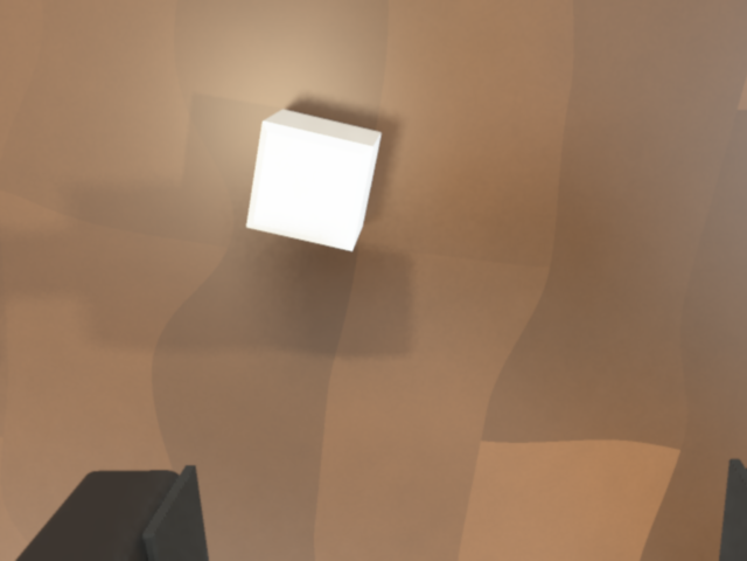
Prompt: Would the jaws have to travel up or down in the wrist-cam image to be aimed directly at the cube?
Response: Up

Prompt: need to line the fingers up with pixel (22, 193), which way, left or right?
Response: Left

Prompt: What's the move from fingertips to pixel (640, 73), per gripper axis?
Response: 0.034 m right, 0.058 m up, 0.062 m forward

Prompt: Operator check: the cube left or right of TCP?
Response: Left

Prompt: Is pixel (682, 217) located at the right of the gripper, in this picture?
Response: Yes

